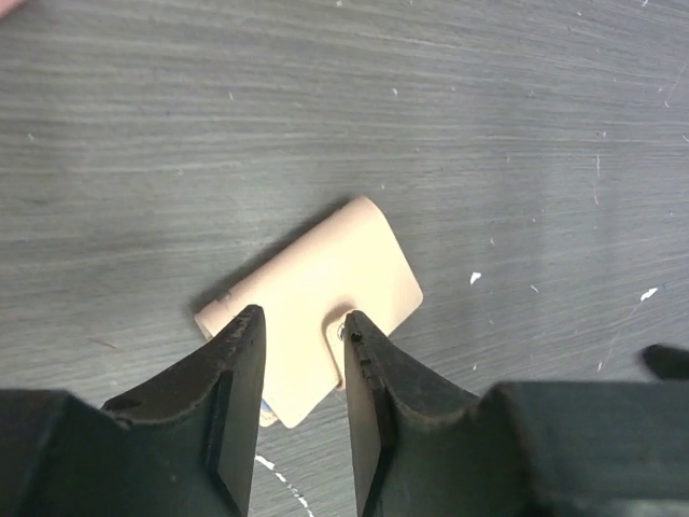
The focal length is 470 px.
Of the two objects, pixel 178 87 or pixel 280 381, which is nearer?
pixel 178 87

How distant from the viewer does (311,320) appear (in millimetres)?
225

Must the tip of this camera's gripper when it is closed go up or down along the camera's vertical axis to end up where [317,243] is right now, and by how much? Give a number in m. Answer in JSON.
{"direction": "up", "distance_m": 0.026}

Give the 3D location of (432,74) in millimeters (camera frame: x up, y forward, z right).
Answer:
(106, 273, 50)

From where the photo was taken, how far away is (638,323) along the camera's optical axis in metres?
0.441

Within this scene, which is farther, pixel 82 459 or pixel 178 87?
pixel 178 87

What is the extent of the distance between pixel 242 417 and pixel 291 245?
140mm

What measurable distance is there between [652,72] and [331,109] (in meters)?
0.317

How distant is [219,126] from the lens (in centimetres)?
20.8

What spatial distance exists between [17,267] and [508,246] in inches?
11.27

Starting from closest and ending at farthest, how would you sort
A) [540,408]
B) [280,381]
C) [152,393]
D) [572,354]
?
[540,408], [152,393], [280,381], [572,354]

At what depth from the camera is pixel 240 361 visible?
99 mm

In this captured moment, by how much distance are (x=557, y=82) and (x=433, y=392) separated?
0.322m

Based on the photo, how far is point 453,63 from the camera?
281 mm

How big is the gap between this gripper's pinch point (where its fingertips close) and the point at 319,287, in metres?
0.077

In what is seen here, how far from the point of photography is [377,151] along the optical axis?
0.258 metres

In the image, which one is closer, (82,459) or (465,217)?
(82,459)

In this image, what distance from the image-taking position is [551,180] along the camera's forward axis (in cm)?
34.4

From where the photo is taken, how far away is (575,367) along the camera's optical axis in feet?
1.284

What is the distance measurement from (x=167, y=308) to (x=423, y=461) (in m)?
0.176

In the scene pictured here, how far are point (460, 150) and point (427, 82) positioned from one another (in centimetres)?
4.6

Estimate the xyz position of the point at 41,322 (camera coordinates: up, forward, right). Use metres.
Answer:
(-0.026, 0.177, -0.122)

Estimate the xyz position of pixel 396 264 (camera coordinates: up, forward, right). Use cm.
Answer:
(-0.3, 25.0, 2.7)

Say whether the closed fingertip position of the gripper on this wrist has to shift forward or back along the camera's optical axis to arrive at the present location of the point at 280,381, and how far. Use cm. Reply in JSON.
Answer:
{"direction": "forward", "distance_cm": 7.2}

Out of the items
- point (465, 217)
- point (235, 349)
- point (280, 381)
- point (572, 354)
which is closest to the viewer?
point (235, 349)

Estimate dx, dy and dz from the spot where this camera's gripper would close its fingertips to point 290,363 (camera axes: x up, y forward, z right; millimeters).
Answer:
(-32, 73, -13)

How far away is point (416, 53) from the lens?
265 mm
